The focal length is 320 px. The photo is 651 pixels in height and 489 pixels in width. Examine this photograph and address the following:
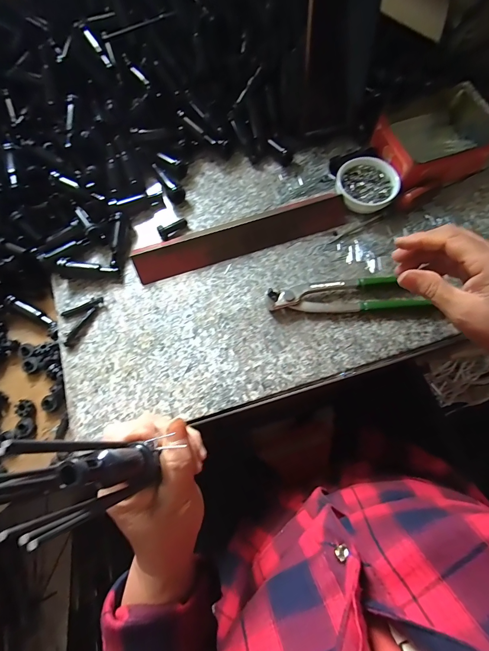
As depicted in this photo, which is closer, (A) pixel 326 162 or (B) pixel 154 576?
(B) pixel 154 576

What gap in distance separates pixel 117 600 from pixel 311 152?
1.739ft

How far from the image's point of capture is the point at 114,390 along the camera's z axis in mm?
339

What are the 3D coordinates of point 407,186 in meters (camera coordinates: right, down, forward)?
(0.200, -0.171, 0.393)

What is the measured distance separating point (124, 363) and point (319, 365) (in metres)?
0.212

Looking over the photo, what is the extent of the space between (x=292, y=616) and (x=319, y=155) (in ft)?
1.619

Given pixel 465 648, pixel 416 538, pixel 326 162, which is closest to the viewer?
pixel 465 648

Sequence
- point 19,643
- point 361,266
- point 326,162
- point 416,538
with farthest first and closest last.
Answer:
point 19,643
point 326,162
point 361,266
point 416,538

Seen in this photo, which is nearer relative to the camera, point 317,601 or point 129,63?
point 317,601

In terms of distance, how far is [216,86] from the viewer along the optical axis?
417 millimetres

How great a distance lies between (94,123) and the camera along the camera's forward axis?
397mm

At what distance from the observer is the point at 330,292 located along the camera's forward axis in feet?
1.216

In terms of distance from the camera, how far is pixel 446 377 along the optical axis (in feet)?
2.848

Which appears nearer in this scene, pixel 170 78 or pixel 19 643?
pixel 170 78

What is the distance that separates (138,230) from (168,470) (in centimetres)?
31.4

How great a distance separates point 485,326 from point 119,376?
0.339 m

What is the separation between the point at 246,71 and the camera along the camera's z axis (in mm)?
421

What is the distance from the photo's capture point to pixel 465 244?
248 millimetres

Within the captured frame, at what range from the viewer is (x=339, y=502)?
0.332 meters

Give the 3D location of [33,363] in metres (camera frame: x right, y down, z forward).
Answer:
(-0.241, 0.043, 0.367)

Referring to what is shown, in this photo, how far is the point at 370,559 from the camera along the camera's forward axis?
0.222m

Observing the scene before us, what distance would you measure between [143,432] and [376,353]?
0.830 ft

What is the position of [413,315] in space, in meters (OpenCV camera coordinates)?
(0.191, -0.011, 0.363)
